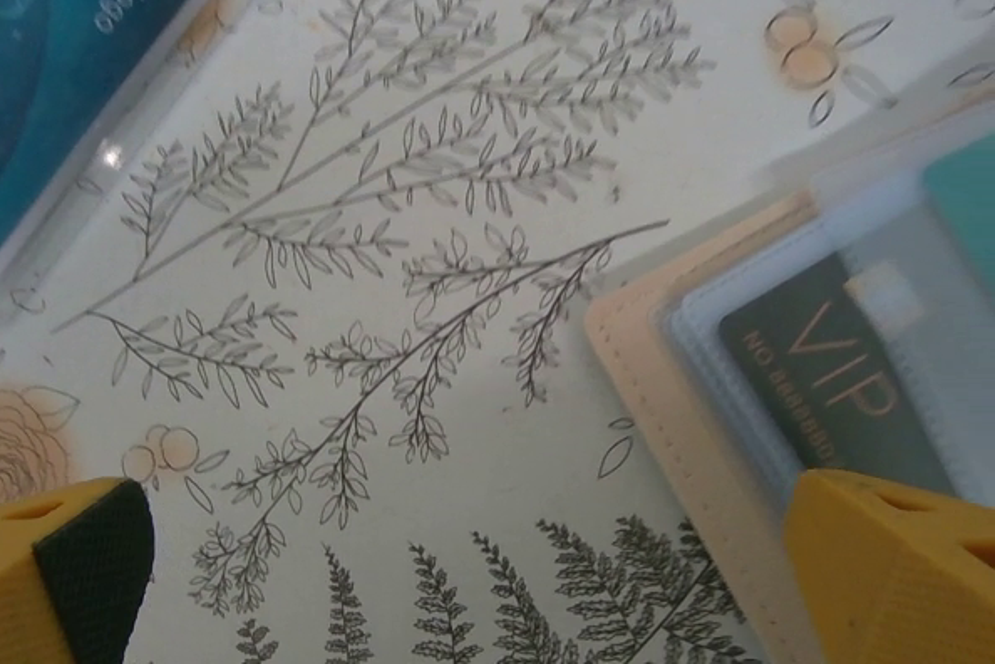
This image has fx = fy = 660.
Gripper fingertips to the dark green card at (811,354), straight line: at most 15 centimetres? -> yes
Down or up in the picture: which way must the teal card at (958,181) go to end up at the dark green card at (811,354)? -> down
As pictured, is the teal card at (958,181) to the left or the right of the gripper fingers? -> right
